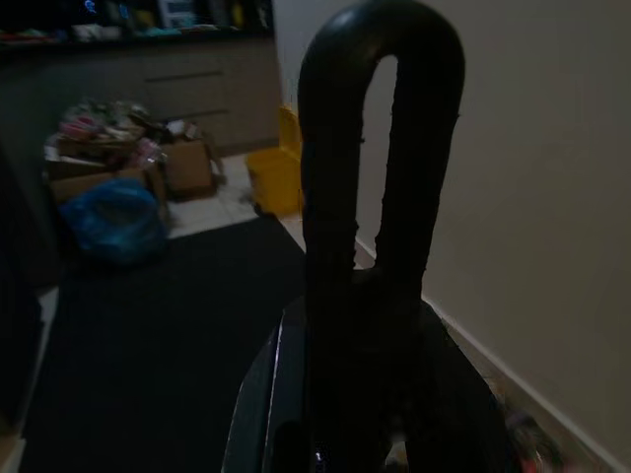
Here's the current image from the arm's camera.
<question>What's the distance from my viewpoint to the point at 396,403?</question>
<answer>around 7.6 cm</answer>
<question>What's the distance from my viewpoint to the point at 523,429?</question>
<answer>around 84.0 cm</answer>
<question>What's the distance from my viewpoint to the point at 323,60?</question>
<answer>around 7.3 cm</answer>
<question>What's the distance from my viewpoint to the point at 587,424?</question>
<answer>around 81.0 cm</answer>
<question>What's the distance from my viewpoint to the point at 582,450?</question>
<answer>around 80.9 cm</answer>
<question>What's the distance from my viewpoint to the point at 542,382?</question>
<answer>around 87.8 cm</answer>
